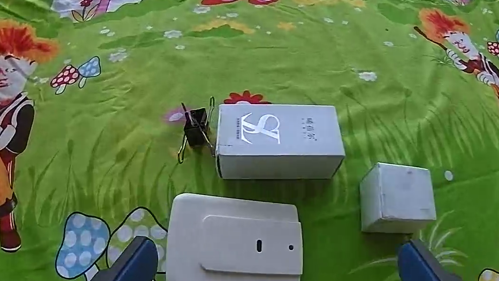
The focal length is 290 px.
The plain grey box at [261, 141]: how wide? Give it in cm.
5.1 cm.
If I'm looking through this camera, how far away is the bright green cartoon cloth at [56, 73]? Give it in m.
0.242 m.
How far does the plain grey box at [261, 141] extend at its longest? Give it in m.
0.082 m.
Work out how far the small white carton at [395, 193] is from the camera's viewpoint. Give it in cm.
18.0 cm.
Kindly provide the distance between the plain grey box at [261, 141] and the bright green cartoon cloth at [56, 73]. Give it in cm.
24.8 cm.
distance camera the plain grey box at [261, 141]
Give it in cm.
18.6 cm.
